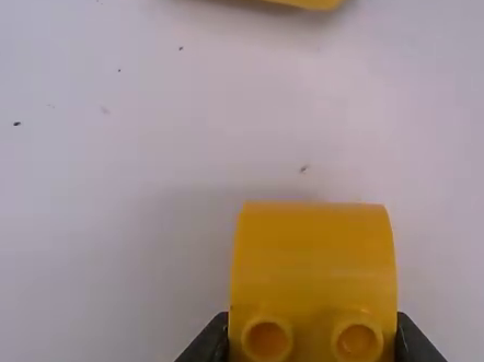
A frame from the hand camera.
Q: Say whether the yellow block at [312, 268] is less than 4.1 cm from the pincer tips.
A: yes
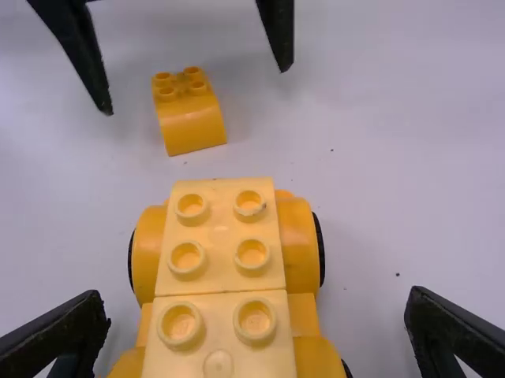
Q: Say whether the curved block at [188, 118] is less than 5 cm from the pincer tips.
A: no
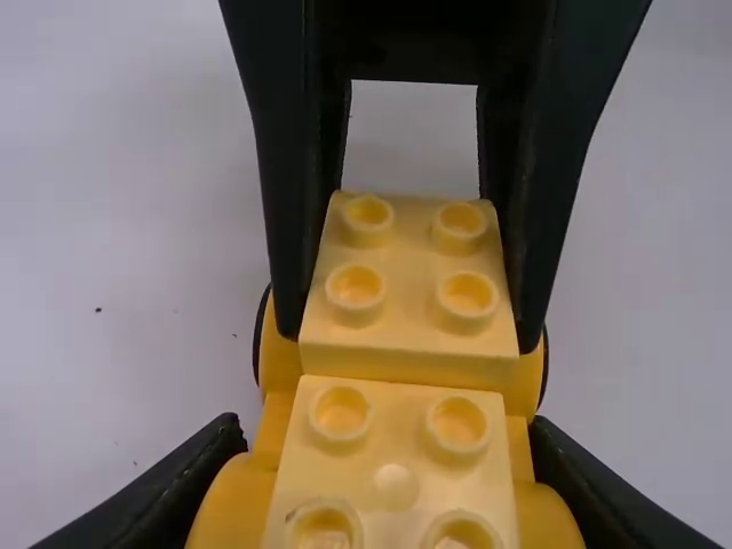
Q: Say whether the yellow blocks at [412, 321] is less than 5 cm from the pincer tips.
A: yes
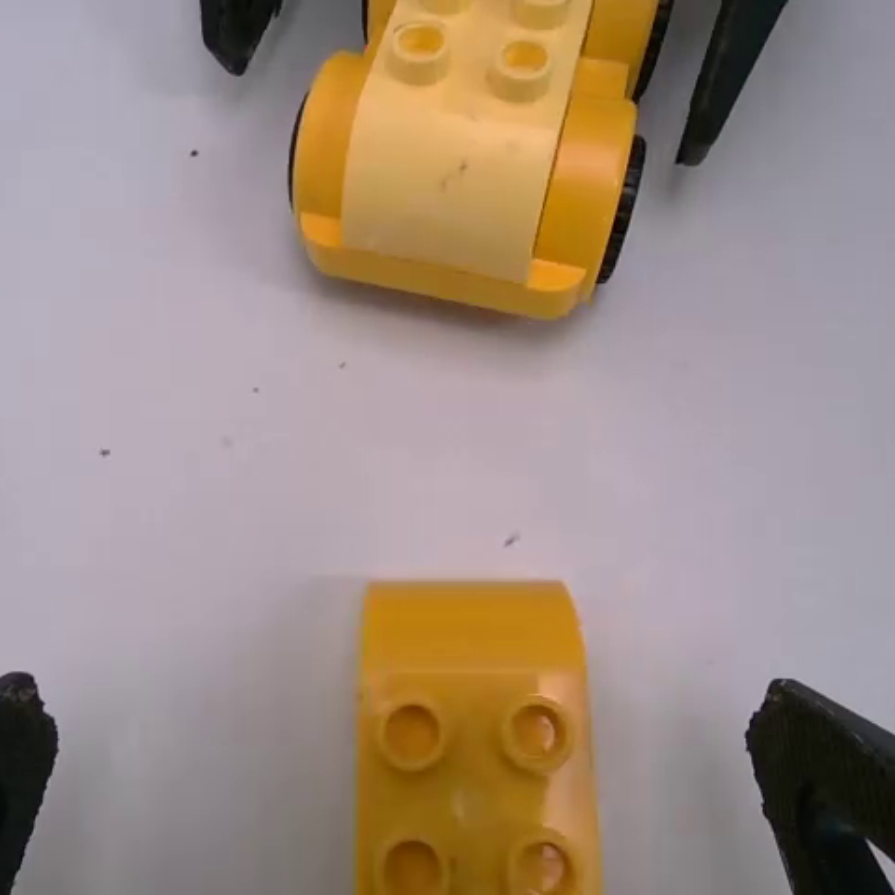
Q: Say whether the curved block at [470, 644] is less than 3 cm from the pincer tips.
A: yes
